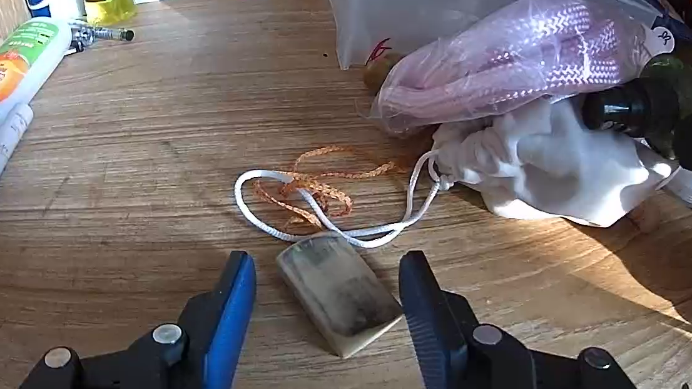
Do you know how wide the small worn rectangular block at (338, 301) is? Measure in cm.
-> 2.5 cm.
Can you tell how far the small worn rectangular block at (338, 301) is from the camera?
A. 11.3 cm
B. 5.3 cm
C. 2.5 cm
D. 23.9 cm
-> A. 11.3 cm
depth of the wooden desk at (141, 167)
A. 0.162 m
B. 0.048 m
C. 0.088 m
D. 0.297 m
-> A. 0.162 m
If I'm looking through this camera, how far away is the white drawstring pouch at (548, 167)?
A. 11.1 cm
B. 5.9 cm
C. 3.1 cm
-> A. 11.1 cm
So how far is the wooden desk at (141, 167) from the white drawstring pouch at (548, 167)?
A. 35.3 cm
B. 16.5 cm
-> B. 16.5 cm
